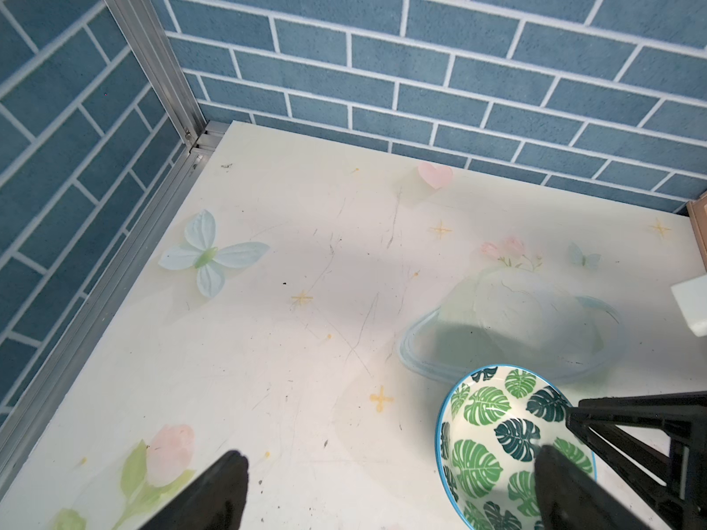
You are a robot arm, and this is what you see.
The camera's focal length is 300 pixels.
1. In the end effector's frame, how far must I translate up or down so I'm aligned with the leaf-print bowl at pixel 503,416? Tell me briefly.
Go 0.136 metres down.
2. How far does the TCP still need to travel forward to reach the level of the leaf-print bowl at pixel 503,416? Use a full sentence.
The approach depth from the fingertips to the leaf-print bowl at pixel 503,416 is about 0.124 metres.
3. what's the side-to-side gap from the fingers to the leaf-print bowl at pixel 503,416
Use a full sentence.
For the fingers to line up with the leaf-print bowl at pixel 503,416, the hand should shift 0.101 metres to the right.
